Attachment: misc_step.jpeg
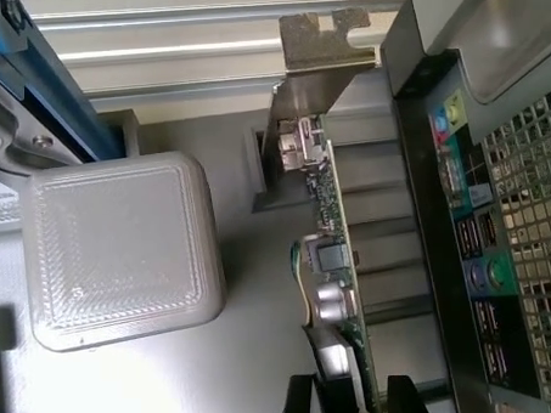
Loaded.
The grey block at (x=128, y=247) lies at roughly 0.076 meters from the camera.
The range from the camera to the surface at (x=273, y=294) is 0.213 meters.
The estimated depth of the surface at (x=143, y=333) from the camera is 0.075 meters.
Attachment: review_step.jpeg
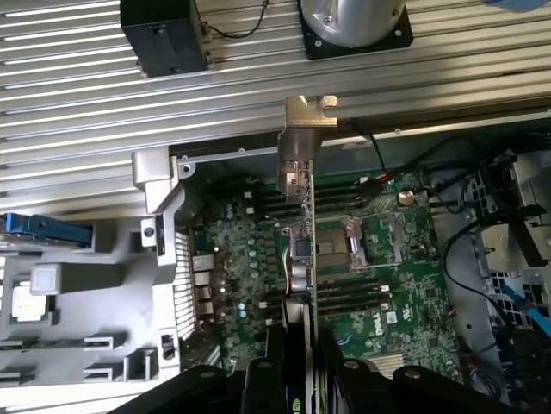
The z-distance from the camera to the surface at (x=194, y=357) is 0.315 meters.
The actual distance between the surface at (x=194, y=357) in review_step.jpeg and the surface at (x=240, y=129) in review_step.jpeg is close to 0.299 meters.
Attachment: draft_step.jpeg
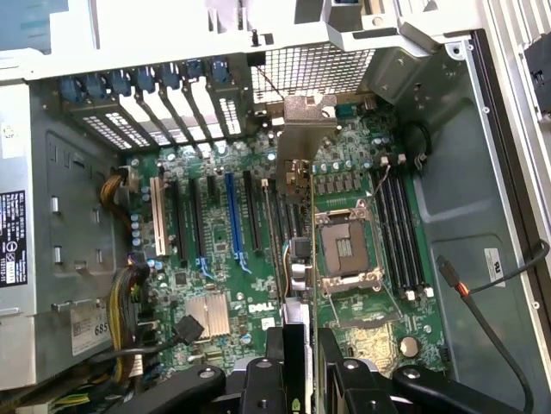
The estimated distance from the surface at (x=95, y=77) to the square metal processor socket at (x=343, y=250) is 0.286 meters.
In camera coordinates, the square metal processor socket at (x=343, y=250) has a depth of 0.374 meters.
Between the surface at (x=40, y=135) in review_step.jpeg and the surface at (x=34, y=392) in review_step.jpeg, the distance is 0.347 meters.
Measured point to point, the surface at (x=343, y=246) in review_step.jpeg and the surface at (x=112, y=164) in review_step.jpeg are 0.337 meters apart.
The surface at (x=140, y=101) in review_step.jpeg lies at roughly 0.485 meters from the camera.
